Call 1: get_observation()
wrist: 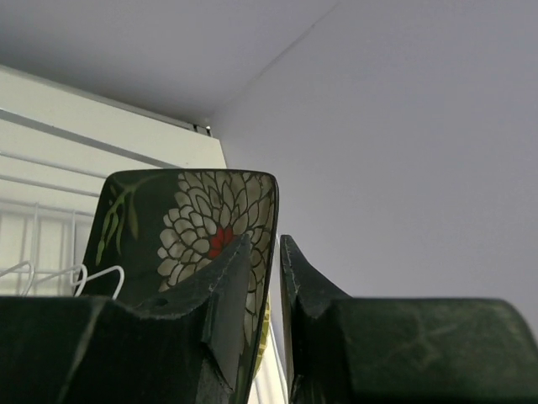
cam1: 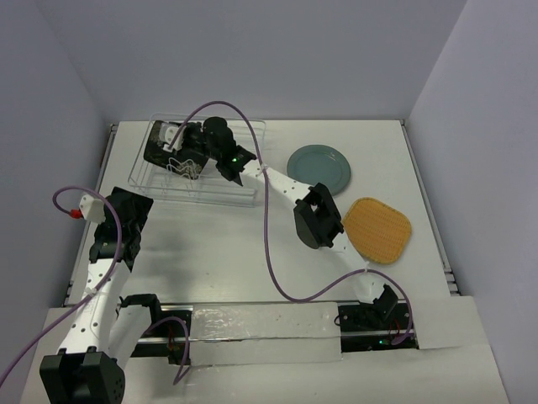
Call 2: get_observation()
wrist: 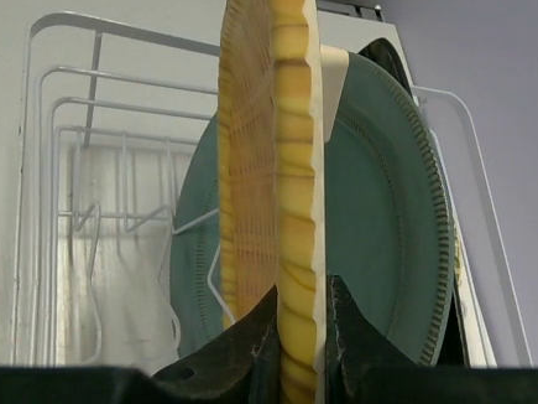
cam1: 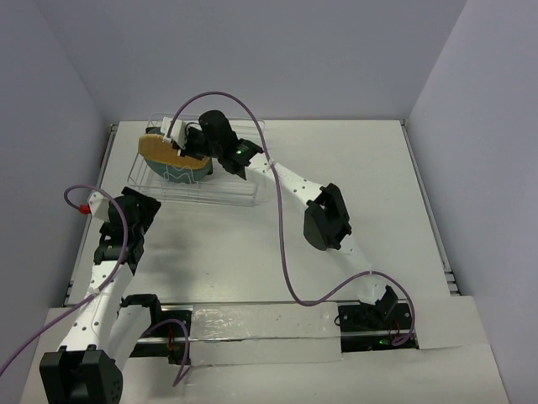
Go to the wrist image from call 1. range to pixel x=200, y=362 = 72 millimeters
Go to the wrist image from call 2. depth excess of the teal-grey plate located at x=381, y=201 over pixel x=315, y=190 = 119 millimeters
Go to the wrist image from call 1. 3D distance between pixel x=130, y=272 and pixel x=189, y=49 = 328 millimeters
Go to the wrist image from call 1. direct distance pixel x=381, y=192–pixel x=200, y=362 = 358 millimeters
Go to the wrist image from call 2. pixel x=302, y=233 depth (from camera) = 92 millimeters
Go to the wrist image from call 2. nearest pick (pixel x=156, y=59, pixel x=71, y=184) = pixel x=71, y=184
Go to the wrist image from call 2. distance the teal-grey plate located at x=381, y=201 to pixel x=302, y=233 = 128 millimeters
